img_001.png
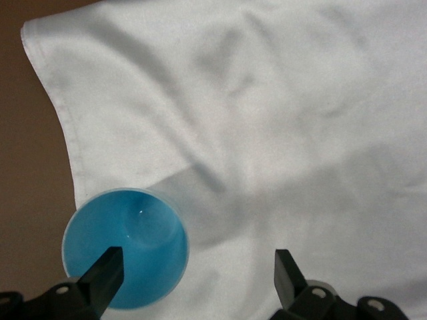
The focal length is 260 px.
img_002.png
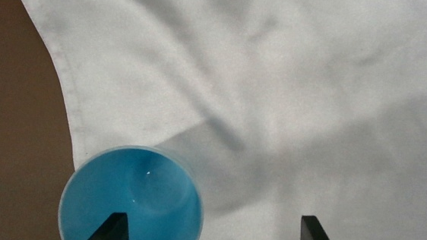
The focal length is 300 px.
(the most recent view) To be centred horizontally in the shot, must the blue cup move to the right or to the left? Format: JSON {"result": "right"}
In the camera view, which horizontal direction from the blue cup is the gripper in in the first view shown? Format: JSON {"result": "right"}
